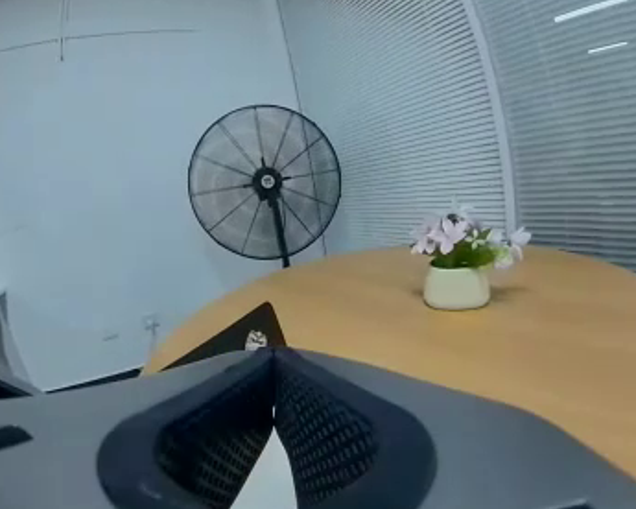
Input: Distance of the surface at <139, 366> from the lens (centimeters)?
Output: 150.8 centimeters
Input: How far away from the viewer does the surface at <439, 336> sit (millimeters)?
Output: 442 millimeters
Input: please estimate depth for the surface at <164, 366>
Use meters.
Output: 0.432 meters
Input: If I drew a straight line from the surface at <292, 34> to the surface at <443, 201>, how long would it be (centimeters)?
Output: 132.9 centimeters
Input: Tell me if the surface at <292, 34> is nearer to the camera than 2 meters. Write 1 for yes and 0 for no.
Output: 1
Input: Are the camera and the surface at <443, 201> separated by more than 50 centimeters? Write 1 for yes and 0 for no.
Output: 1
